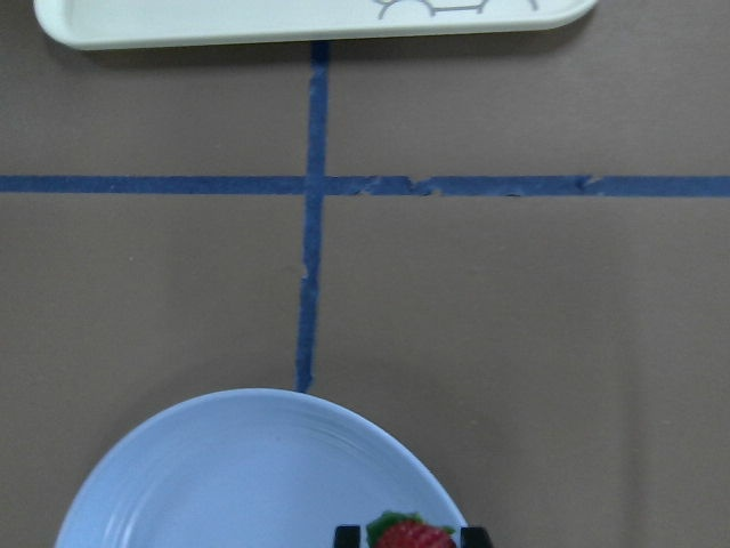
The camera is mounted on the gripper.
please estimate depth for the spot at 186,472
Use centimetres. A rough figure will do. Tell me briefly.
26 centimeters from the camera.
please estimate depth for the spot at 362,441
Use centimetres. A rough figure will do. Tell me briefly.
23 centimeters from the camera.
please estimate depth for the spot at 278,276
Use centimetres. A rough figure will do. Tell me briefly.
27 centimeters from the camera.
